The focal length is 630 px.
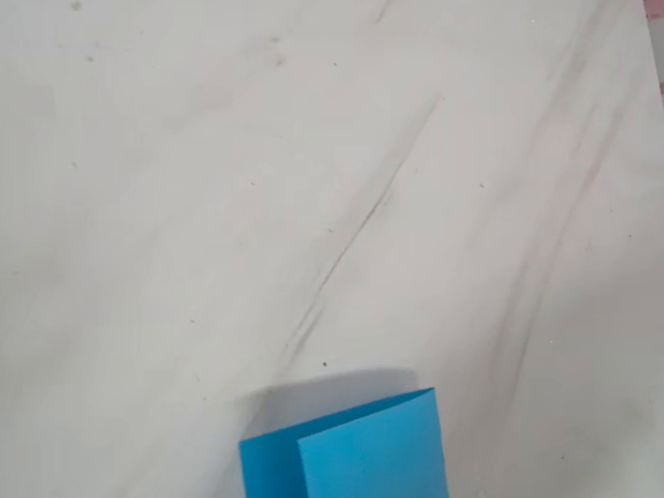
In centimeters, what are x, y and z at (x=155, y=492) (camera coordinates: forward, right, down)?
(16.6, -4.9, 6.3)

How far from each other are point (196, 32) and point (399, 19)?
12.7cm

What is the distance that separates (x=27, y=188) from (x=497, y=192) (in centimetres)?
25.6

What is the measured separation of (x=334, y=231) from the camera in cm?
24.3

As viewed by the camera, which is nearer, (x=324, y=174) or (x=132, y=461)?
(x=132, y=461)

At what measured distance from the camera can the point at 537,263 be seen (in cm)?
37.5

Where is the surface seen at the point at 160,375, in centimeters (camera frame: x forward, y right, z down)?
(17.4, -4.9, 3.4)

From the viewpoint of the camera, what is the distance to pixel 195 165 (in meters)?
0.20

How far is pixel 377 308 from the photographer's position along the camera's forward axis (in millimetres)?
255

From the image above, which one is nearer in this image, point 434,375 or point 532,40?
point 434,375

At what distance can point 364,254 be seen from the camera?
0.834 feet

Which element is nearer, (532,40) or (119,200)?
(119,200)

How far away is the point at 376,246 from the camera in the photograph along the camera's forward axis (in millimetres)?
262

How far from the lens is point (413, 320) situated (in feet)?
0.89

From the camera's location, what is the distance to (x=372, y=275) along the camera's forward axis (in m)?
0.26

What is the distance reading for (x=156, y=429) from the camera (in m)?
0.17

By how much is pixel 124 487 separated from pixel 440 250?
0.600ft

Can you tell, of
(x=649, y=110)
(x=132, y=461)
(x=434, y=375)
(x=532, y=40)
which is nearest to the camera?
(x=132, y=461)

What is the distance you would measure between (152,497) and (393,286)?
0.439ft

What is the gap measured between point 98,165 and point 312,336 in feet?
0.30

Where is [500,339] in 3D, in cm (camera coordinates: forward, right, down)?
(32.6, 8.4, 4.4)

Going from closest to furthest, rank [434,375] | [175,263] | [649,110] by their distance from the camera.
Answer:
[175,263], [434,375], [649,110]

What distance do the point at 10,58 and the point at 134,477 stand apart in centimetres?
10.7
